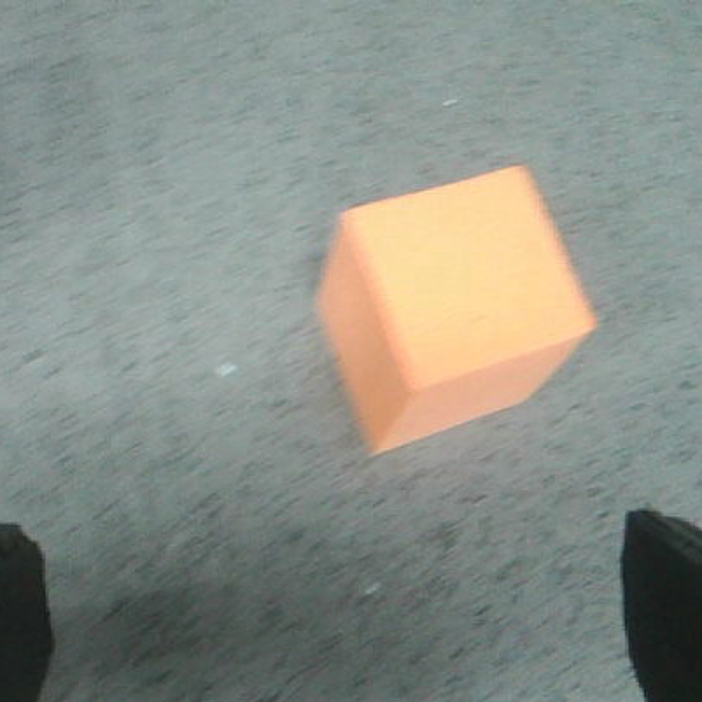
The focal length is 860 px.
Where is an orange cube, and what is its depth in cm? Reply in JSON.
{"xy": [454, 305], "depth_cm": 24.6}
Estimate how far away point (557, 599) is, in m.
0.28
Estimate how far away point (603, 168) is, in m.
0.35
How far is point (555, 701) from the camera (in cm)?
26.9
